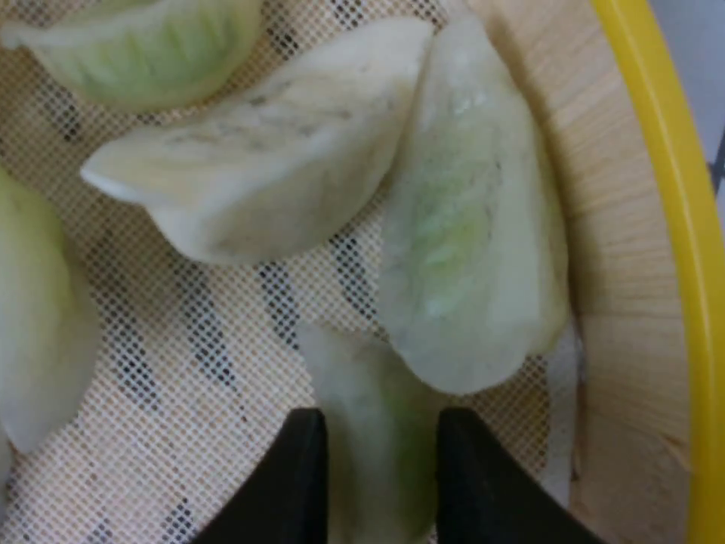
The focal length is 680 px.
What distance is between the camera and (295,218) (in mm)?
104

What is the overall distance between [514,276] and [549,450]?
4.2 cm

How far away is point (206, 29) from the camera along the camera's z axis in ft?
0.334

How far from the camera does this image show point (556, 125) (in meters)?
0.107

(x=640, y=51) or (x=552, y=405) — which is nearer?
(x=640, y=51)

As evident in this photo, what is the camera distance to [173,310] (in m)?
0.122

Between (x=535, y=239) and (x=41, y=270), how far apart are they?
7.2 cm

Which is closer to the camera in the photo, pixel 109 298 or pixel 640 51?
pixel 640 51

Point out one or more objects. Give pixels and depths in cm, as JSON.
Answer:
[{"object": "basket wall", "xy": [705, 301], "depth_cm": 8.4}, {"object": "light green dumpling", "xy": [381, 378], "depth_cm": 11.3}]

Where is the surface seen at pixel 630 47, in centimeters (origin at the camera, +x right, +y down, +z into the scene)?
(3.2, -2.7, 8.3)

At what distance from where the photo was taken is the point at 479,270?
0.103 m

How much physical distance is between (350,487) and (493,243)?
0.046 m

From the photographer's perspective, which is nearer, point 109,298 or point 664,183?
point 664,183

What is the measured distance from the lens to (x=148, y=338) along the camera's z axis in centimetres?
12.2

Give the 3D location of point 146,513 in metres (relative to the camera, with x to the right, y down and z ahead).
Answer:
(-0.039, 0.043, 0.122)

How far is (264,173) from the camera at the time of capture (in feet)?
0.320

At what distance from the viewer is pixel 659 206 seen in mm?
88

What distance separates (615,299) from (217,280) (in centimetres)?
6.6
